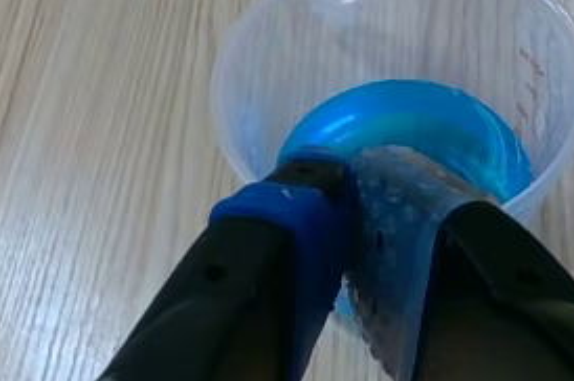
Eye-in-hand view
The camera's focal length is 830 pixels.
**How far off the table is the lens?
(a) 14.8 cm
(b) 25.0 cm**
b

